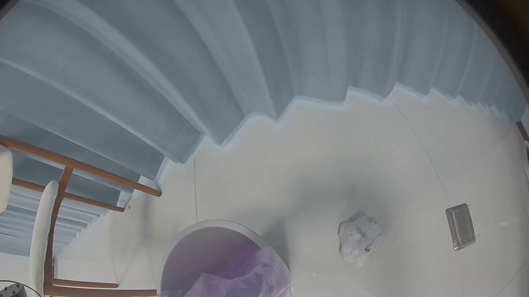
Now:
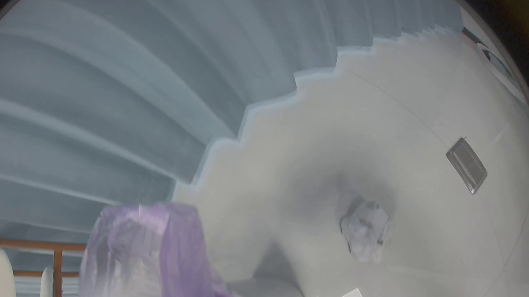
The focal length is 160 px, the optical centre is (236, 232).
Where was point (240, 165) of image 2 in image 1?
[271, 146]
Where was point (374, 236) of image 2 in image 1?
[364, 243]
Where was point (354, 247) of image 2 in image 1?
[344, 248]
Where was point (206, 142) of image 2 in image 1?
[246, 112]
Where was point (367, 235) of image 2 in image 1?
[358, 241]
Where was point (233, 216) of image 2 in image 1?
[249, 187]
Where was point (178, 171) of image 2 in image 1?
[214, 129]
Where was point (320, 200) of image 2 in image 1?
[330, 201]
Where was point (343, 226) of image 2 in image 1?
[341, 229]
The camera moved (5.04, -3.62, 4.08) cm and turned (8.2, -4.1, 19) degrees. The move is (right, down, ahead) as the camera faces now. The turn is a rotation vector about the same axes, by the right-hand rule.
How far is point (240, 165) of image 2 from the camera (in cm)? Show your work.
Same point in image 1: (271, 146)
Lens distortion: too large to triangulate
Depth ≈ 47.4 cm
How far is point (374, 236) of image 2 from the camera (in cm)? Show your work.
Same point in image 1: (364, 243)
Lens distortion: too large to triangulate
Depth ≈ 21.9 cm
